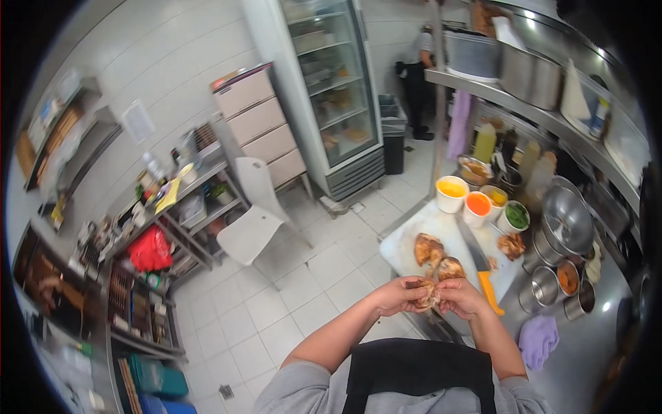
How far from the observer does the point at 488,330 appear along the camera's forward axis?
0.928 ft

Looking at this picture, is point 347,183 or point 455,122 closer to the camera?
point 455,122

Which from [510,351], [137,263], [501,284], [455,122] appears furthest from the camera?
[137,263]

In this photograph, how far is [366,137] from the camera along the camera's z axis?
5.508ft

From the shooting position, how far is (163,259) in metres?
1.25

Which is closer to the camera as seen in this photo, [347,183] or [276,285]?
[276,285]

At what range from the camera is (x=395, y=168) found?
1.87 meters

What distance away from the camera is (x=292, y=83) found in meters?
1.01

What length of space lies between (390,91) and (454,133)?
72.43 inches

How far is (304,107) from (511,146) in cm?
106.4

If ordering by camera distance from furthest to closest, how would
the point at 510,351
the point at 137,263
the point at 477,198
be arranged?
the point at 137,263 → the point at 477,198 → the point at 510,351

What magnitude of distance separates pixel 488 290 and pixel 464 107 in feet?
1.93

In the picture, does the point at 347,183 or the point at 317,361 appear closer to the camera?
the point at 317,361

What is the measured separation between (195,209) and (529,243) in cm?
198.1

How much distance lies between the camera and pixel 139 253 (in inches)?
45.55

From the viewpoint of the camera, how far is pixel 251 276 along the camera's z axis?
1.65 m

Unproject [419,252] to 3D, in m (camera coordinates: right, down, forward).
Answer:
(0.242, 0.105, 0.552)

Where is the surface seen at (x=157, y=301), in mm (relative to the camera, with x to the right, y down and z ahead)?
(-1592, 780, 1311)

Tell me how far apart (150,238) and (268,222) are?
39.74 inches

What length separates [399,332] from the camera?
3.618 ft

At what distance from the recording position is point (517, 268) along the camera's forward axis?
45.1cm

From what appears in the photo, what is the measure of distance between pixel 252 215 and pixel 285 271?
20.03 inches

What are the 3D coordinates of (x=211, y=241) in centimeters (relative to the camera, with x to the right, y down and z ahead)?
(-117.5, 25.7, 181.7)
